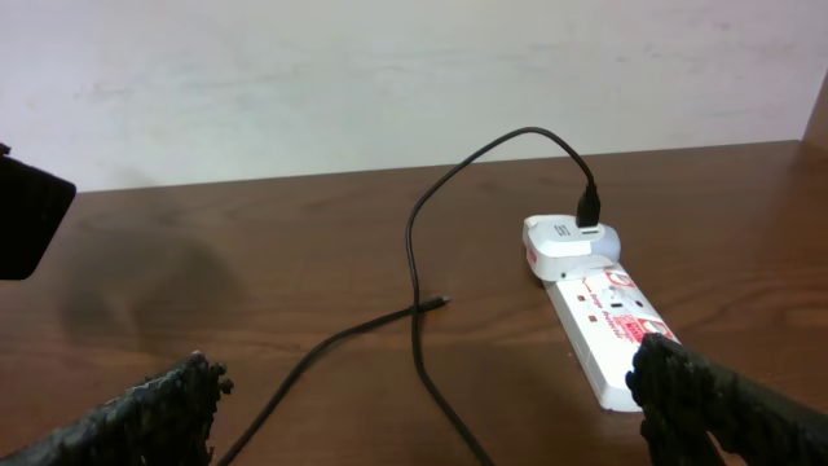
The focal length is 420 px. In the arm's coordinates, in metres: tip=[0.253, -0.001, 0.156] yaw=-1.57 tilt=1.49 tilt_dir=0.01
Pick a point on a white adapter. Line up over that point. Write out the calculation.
White adapter: pixel (569, 244)
Going straight down, the gripper lands: below the picture
Error right in the picture ~ 0.115 m
Error up in the picture ~ 0.215 m
Picture right, in the arm's axes = (cos(yaw), sin(yaw)) = (cos(-1.57), sin(-1.57)) = (0.001, -1.000)
Picture up, in the arm's axes = (-sin(yaw), cos(yaw)) = (1.000, 0.001)
Move = error right * picture right + error up * picture up = 0.115 * (0.001, -1.000) + 0.215 * (1.000, 0.001) = (0.215, -0.115) m
New position = tip + move = (0.253, -0.001) + (0.215, -0.115) = (0.468, -0.116) m
Length of the move = sqrt(0.215**2 + (-0.115)**2) = 0.244 m
Already lined up (within 0.02 m)? 0.244 >= 0.02, so no
